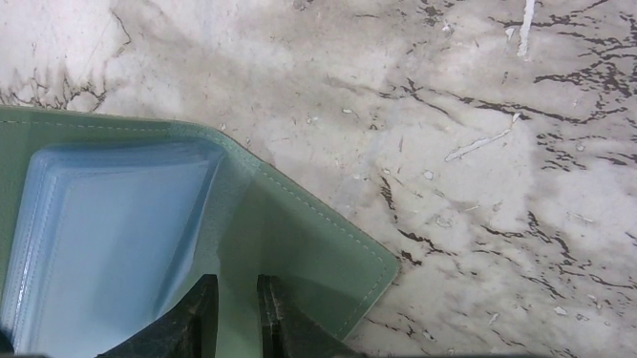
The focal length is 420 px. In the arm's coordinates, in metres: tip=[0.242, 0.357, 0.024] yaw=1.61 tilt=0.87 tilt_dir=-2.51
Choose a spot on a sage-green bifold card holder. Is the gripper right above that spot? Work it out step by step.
Sage-green bifold card holder: pixel (273, 233)
Going straight down, the gripper lands at: (255, 275)
Offset right in the picture ≈ 0.008 m
Offset up in the picture ≈ 0.017 m
Picture right, in the arm's axes = (cos(yaw), sin(yaw)) = (cos(1.61), sin(1.61)) = (-0.039, 0.999)
Picture up, in the arm's axes = (-sin(yaw), cos(yaw)) = (-0.999, -0.039)
Move = offset right × picture right + offset up × picture up = 0.008 × (-0.039, 0.999) + 0.017 × (-0.999, -0.039) = (-0.017, 0.007) m
Goal = tip + move = (0.242, 0.357) + (-0.017, 0.007) = (0.225, 0.364) m
Length of the move = √((-0.017)² + 0.007²) = 0.018 m
Lined up (within 0.02 m)? 0.018 < 0.02, so yes
